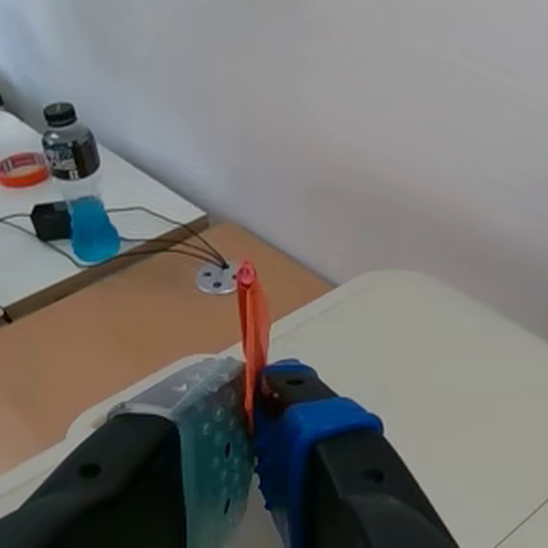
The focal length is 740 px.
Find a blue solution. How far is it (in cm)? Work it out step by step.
Position in the image: (95, 234)
Edges: (93, 196), (97, 262)
Size in pixels = sqrt((97 - 93)^2 + (262 - 196)^2) = 66 px
Real size ≈ 9.4 cm
Distance = focal length * real size / size in pixels = 740 * 9.4 / 66 = 105.4 cm
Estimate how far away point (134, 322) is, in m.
0.986
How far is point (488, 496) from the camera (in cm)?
49.9
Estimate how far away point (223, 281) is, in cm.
104.7
